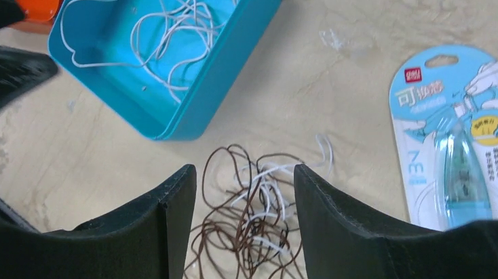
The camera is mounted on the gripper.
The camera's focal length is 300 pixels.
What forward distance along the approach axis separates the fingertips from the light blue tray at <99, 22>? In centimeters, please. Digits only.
24.0

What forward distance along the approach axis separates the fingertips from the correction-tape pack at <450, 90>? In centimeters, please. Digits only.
8.8

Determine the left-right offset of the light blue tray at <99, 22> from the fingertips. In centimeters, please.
left by 17.2

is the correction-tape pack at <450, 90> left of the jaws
No

